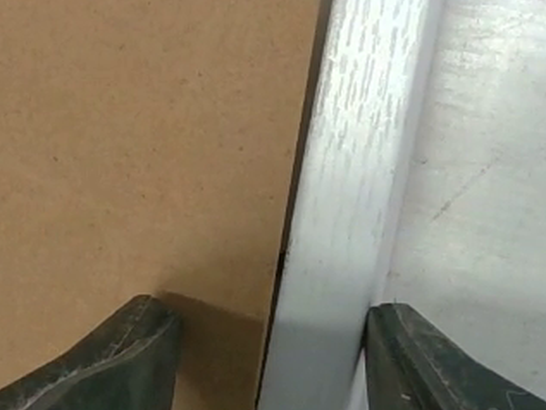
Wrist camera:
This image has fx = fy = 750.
Input: Between the spot at 438,204 and the spot at 78,273, how far is it? Give it in millimeters.
Output: 79 millimeters.
Input: Between the spot at 438,76 and the spot at 417,97, how far is it? Give it in millimeters.
Output: 9 millimeters.
Input: Between the spot at 543,374 and the spot at 467,209, how far is it? Give it in millimeters.
Output: 38 millimeters.
Input: The spot at 200,386: more than 100 millimeters from the lens or not? Reply YES or NO.
Output: YES.
